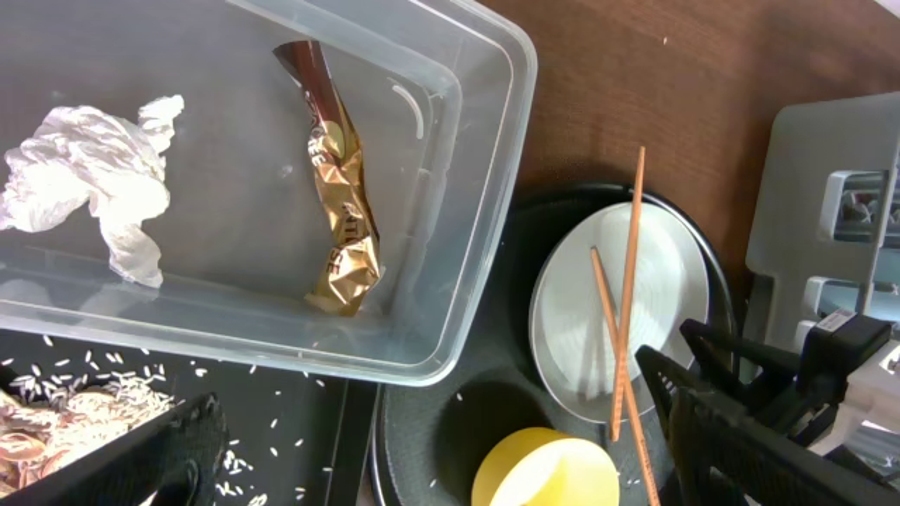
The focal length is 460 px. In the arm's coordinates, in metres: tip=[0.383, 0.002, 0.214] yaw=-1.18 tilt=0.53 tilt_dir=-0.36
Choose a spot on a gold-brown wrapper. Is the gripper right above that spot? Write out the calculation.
Gold-brown wrapper: at (352, 274)
Where the gripper would land: (328, 285)
Gap right in the image ≈ 0.013 m
Gap up in the image ≈ 0.006 m
Image right, in the arm's axes = (cos(yaw), sin(yaw)) = (cos(-1.18), sin(-1.18)) = (0.381, -0.925)
Image up, in the arm's axes = (-sin(yaw), cos(yaw)) = (0.925, 0.381)
Move = gap right * image right + gap up * image up = 0.013 * (0.381, -0.925) + 0.006 * (0.925, 0.381) = (0.011, -0.010) m
New position = tip + move = (0.383, 0.002) + (0.011, -0.010) = (0.394, -0.008) m
Distance to move = sqrt(0.011^2 + (-0.010)^2) = 0.015 m
Lined up (within 0.02 m)? 0.015 < 0.02, so yes
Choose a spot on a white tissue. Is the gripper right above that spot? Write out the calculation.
White tissue: at (89, 159)
Where the gripper would land: (328, 285)
Gap right in the image ≈ -0.111 m
Gap up in the image ≈ 0.066 m
Image right, in the arm's axes = (cos(yaw), sin(yaw)) = (cos(-1.18), sin(-1.18)) = (0.381, -0.925)
Image up, in the arm's axes = (-sin(yaw), cos(yaw)) = (0.925, 0.381)
Move = gap right * image right + gap up * image up = -0.111 * (0.381, -0.925) + 0.066 * (0.925, 0.381) = (0.019, 0.128) m
New position = tip + move = (0.383, 0.002) + (0.019, 0.128) = (0.402, 0.130) m
Distance to move = sqrt(0.019^2 + 0.128^2) = 0.129 m
Lined up (within 0.02 m)? 0.129 >= 0.02, so no
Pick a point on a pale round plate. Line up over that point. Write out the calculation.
Pale round plate: at (567, 329)
Where the gripper would land: (328, 285)
Gap right in the image ≈ 0.195 m
Gap up in the image ≈ -0.049 m
Image right, in the arm's axes = (cos(yaw), sin(yaw)) = (cos(-1.18), sin(-1.18)) = (0.381, -0.925)
Image up, in the arm's axes = (-sin(yaw), cos(yaw)) = (0.925, 0.381)
Move = gap right * image right + gap up * image up = 0.195 * (0.381, -0.925) + (-0.049) * (0.925, 0.381) = (0.029, -0.199) m
New position = tip + move = (0.383, 0.002) + (0.029, -0.199) = (0.412, -0.197) m
Distance to move = sqrt(0.029^2 + (-0.199)^2) = 0.201 m
Already lined up (within 0.02 m)? 0.201 >= 0.02, so no
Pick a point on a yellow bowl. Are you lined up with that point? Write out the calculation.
Yellow bowl: at (544, 468)
Where the gripper would land: (328, 285)
Gap right in the image ≈ 0.180 m
Gap up in the image ≈ -0.168 m
Image right, in the arm's axes = (cos(yaw), sin(yaw)) = (cos(-1.18), sin(-1.18)) = (0.381, -0.925)
Image up, in the arm's axes = (-sin(yaw), cos(yaw)) = (0.925, 0.381)
Move = gap right * image right + gap up * image up = 0.180 * (0.381, -0.925) + (-0.168) * (0.925, 0.381) = (-0.087, -0.231) m
New position = tip + move = (0.383, 0.002) + (-0.087, -0.231) = (0.296, -0.229) m
Distance to move = sqrt((-0.087)^2 + (-0.231)^2) = 0.247 m
Lined up (within 0.02 m)? 0.247 >= 0.02, so no
